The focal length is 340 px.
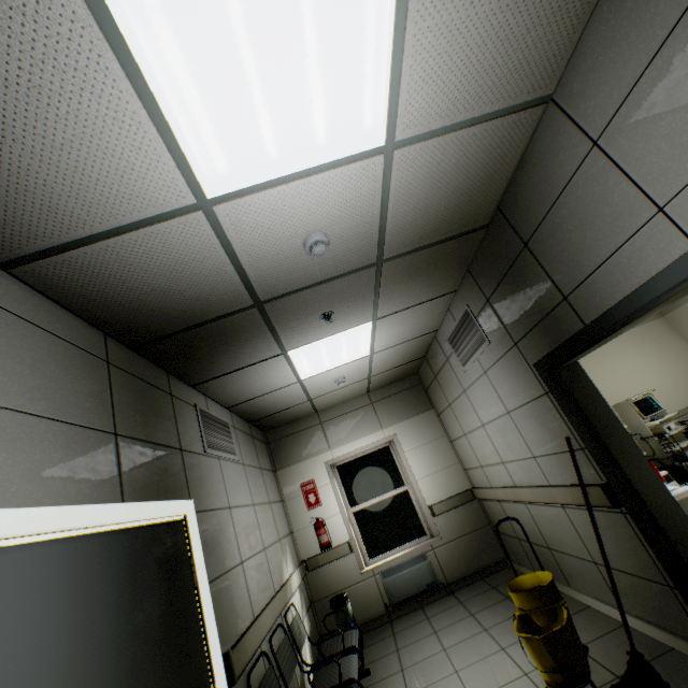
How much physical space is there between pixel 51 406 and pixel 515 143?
2942 millimetres

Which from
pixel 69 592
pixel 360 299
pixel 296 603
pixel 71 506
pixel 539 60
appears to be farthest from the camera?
pixel 296 603

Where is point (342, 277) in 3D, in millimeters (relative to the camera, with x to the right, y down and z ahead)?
(-13, -526, 2736)

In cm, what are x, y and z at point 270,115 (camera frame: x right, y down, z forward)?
(-31, -97, 146)

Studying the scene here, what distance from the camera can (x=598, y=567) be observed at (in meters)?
3.10

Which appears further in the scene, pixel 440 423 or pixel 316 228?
pixel 440 423

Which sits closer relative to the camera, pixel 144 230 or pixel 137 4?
pixel 137 4

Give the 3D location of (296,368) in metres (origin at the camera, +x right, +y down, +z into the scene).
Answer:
(-0.56, 0.28, 4.04)

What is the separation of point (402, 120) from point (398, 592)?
5876 millimetres

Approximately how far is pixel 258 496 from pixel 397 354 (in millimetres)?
2656

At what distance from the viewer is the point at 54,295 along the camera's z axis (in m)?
1.86

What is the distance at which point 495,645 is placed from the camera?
343 cm

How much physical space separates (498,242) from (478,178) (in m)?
0.71

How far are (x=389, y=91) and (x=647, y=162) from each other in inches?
48.9

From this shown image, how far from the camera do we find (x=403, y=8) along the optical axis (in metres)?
1.31

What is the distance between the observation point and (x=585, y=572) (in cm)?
333

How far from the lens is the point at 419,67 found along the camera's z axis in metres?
1.51

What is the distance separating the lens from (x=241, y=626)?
8.87 ft

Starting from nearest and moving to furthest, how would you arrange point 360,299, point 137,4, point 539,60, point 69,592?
point 137,4
point 69,592
point 539,60
point 360,299

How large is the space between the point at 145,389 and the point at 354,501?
438cm

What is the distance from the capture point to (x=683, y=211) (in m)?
1.53

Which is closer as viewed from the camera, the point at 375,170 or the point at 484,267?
the point at 375,170

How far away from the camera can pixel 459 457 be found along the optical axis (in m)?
5.81
